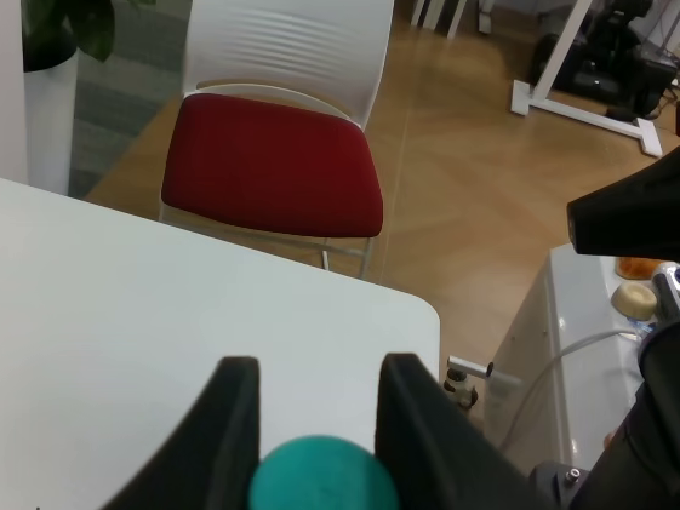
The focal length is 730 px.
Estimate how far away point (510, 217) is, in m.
2.231
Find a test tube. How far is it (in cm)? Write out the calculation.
Position in the image: (323, 483)
Edge pixels: (255, 476), (388, 476)
Apparent size = 388 - 255 = 133 px
Real size: about 1.9 cm
Distance from the camera = focal length * real size / apparent size = 730 * 1.9 / 133 = 10.4 cm
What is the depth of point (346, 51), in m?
1.368
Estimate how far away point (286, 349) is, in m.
0.562
